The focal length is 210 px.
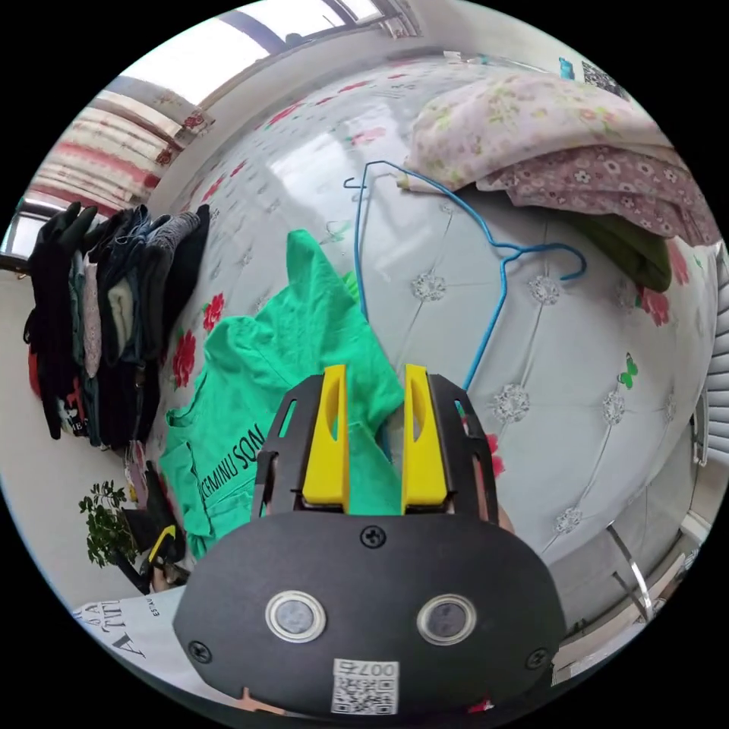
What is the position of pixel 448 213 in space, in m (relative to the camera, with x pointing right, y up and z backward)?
(0.101, 0.187, -0.202)

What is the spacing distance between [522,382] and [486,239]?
15.4cm

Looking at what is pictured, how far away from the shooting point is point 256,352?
0.26 meters

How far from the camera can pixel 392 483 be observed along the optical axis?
17.5 cm

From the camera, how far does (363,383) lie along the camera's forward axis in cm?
19.1

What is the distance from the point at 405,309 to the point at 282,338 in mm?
159

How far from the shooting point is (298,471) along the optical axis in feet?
0.22

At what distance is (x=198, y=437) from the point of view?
0.34m

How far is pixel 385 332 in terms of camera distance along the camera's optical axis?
21.6cm

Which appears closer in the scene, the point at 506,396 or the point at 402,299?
the point at 506,396

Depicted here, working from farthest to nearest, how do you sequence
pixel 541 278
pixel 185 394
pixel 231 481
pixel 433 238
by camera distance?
pixel 185 394 > pixel 231 481 > pixel 433 238 > pixel 541 278

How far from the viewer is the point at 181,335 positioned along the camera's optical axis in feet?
1.41

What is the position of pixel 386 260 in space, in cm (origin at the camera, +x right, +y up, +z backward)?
(2.6, 12.7, -22.6)

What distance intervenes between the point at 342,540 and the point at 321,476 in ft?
0.08

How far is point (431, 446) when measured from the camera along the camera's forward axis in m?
0.07

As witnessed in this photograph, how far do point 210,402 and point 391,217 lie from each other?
41.1 centimetres

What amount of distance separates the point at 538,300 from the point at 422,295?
0.390ft

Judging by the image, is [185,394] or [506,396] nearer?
[506,396]

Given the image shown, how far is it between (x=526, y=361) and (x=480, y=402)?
0.192 ft

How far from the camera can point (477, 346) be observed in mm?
181

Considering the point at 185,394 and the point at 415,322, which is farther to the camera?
the point at 185,394

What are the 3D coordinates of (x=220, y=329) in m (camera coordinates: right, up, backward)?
(-0.209, 0.060, -0.269)

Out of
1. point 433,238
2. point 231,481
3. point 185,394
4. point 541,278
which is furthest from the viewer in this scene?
point 185,394
